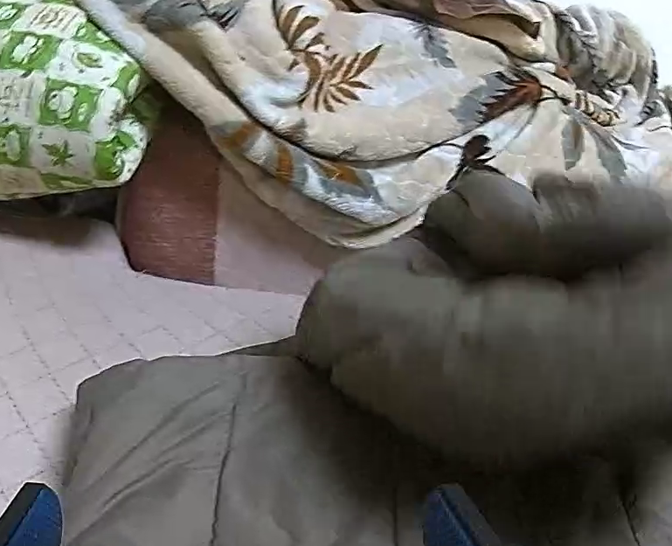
Need to know if the surface at (475, 93) is further from the camera than the surface at (411, 321).
Options: No | Yes
Answer: Yes
Need depth of the surface at (529, 493) from the camera.
Options: 22.0 centimetres | 8.2 centimetres | 13.4 centimetres | 36.0 centimetres
Answer: 22.0 centimetres
I want the depth gap: how far behind the surface at (453, 369) is the surface at (370, 428)?
Options: 4.0 centimetres | 8.8 centimetres
Answer: 4.0 centimetres
Estimate how far from the lens the surface at (431, 400) is.
Options: 19.9 centimetres | 33.3 centimetres
Answer: 19.9 centimetres
What's the camera's distance to the surface at (488, 130)?
Options: 50.1 centimetres | 70.6 centimetres
Answer: 50.1 centimetres
